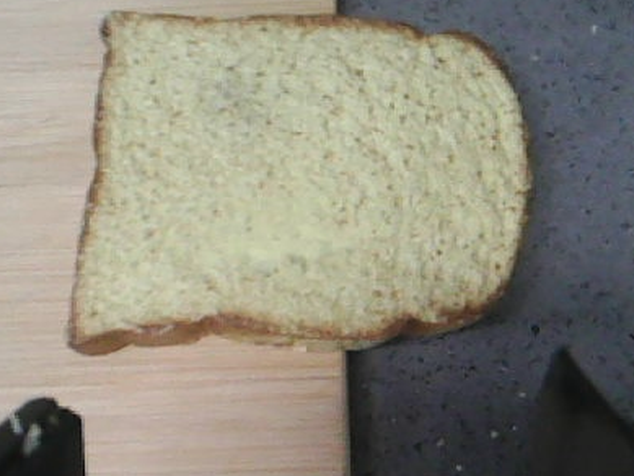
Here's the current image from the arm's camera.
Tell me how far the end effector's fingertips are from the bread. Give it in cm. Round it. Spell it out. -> Fifteen centimetres.
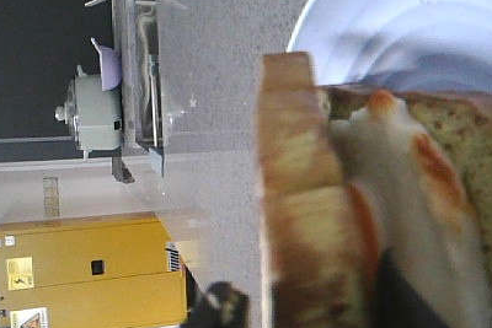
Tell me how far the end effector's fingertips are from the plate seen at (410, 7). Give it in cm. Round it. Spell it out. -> Twelve centimetres.
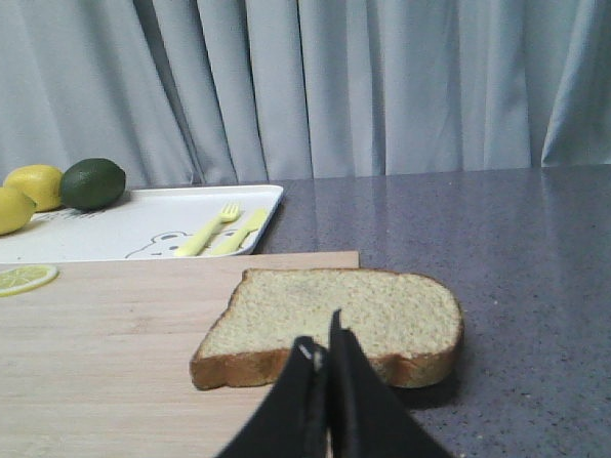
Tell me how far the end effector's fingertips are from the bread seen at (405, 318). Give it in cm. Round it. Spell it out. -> Eighteen centimetres.
